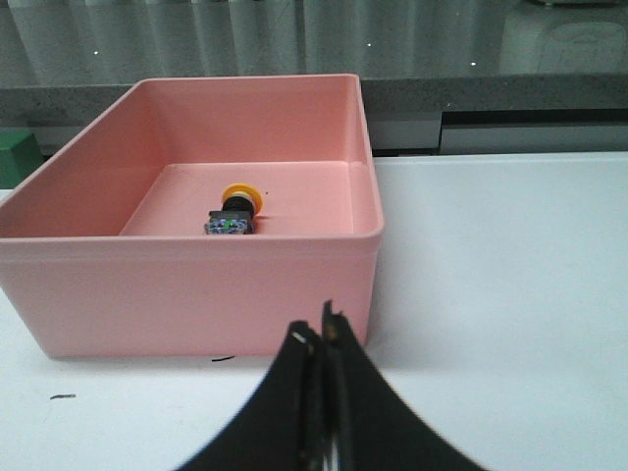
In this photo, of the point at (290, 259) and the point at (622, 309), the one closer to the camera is the point at (290, 259).
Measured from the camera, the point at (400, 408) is 0.08 m away.
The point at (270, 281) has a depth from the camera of 0.28 m.
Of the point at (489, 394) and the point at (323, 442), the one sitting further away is the point at (489, 394).
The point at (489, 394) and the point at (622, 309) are 0.14 m apart.
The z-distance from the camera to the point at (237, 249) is 0.27 m.
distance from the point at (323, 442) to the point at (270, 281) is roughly 0.18 m
